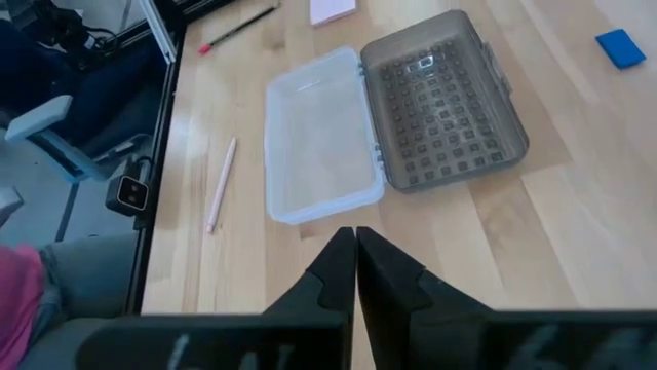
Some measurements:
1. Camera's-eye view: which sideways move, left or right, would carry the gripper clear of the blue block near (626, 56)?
Left.
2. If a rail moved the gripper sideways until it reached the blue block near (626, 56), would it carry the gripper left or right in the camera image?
Right.
